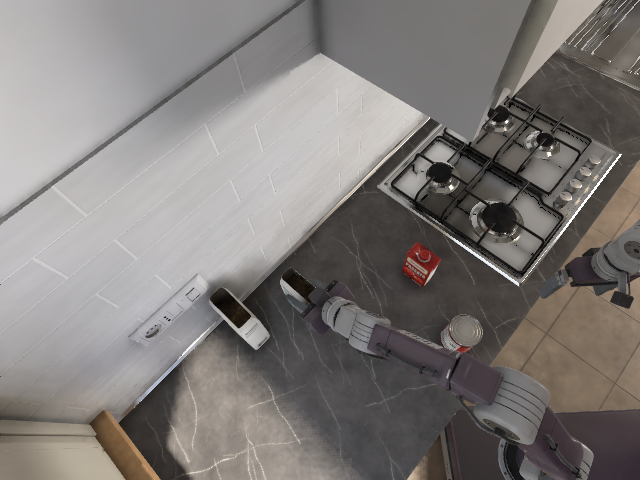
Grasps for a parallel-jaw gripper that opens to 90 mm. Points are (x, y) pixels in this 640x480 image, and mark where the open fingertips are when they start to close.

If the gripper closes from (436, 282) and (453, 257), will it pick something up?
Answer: No

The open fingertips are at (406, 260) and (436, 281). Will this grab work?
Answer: No

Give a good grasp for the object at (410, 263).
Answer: [[404, 253], [432, 274]]

